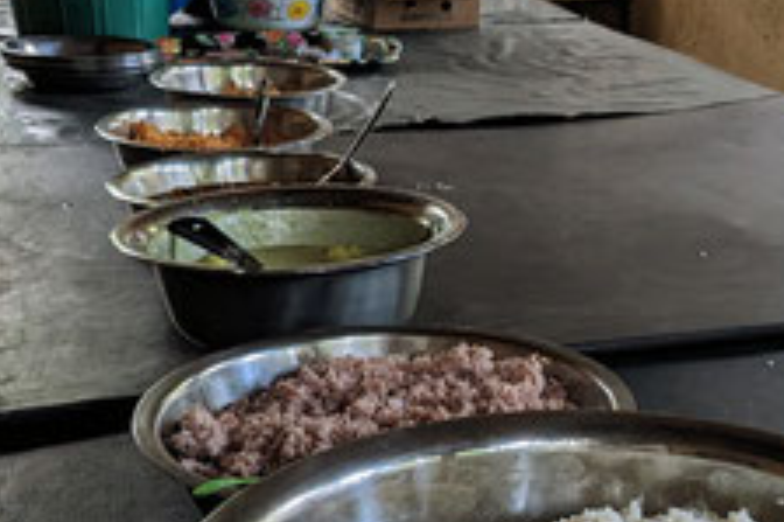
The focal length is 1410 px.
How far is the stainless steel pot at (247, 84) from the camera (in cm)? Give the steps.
Edge pixels: (150, 74), (345, 84)
Actual size across the view ≈ 34.4 cm
Size in pixels = √((345 - 150)² + (84 - 74)²) = 195 px
Depth = focal length · actual size / size in pixels = 1410 · 34.4 / 195 = 248.7 cm
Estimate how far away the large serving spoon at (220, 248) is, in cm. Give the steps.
Edge pixels: (171, 221), (262, 270)
Actual size across the view ≈ 10.3 cm
Size in pixels = √((262 - 171)² + (270 - 221)²) = 103 px
Depth = focal length · actual size / size in pixels = 1410 · 10.3 / 103 = 141.0 cm
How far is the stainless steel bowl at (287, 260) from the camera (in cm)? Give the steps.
Edge pixels: (124, 256), (462, 215)
Actual size across the view ≈ 34.3 cm
Size in pixels = √((462 - 124)² + (256 - 215)²) = 340 px
Depth = focal length · actual size / size in pixels = 1410 · 34.3 / 340 = 142.2 cm
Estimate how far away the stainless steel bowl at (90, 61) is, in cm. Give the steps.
Edge pixels: (1, 56), (158, 63)
Actual size across the view ≈ 31.0 cm
Size in pixels = √((158 - 1)² + (63 - 56)²) = 157 px
Depth = focal length · actual size / size in pixels = 1410 · 31.0 / 157 = 278.4 cm
